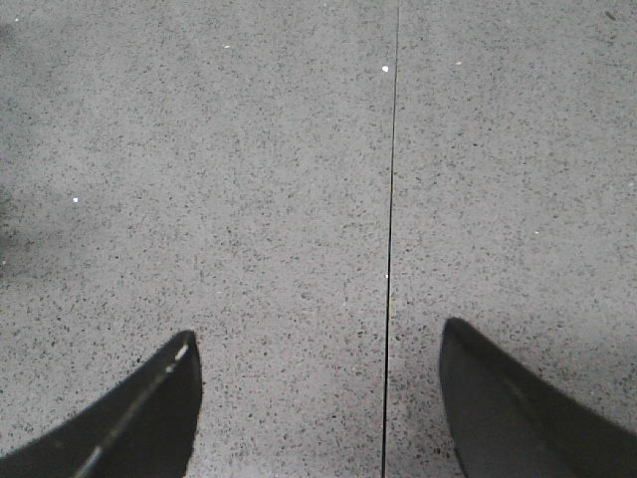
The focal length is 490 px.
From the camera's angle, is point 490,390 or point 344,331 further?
point 344,331

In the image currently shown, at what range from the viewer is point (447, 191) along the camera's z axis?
348 mm

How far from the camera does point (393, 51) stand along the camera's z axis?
415 mm

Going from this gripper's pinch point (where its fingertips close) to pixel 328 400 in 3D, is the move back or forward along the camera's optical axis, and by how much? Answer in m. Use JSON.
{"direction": "forward", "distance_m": 0.183}

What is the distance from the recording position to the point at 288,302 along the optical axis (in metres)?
0.33

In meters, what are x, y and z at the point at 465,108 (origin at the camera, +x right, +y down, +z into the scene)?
(0.115, -0.092, 0.377)

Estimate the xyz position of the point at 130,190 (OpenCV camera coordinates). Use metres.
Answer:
(-0.148, -0.030, 0.396)

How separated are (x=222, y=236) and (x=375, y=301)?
0.12 metres

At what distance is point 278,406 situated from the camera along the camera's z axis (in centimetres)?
30.3

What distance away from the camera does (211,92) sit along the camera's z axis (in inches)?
16.89

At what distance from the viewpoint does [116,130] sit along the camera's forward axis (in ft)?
1.40

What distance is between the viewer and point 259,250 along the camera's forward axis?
352mm

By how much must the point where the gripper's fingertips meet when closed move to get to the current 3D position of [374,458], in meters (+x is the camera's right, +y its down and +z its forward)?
(0.031, 0.100, 0.165)

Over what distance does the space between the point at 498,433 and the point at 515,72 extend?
0.36 meters

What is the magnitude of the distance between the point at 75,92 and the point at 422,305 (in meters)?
0.37

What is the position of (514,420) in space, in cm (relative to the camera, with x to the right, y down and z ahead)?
(3.1, 3.0, 7.7)

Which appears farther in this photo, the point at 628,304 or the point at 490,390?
the point at 628,304

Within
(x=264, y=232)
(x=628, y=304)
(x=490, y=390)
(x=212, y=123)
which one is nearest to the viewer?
(x=490, y=390)

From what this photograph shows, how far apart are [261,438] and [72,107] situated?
0.34 m

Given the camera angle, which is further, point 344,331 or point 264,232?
point 264,232

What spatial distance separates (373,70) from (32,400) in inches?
13.85

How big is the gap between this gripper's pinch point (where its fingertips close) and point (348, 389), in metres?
0.20

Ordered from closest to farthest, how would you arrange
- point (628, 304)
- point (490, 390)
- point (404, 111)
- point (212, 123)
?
1. point (490, 390)
2. point (628, 304)
3. point (404, 111)
4. point (212, 123)

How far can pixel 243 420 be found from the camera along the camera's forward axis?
0.30m

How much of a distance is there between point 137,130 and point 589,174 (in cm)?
35.3

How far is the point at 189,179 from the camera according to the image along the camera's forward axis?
1.281 ft

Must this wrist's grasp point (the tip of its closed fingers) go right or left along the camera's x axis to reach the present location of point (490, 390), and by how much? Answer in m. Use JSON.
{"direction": "right", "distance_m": 0.028}
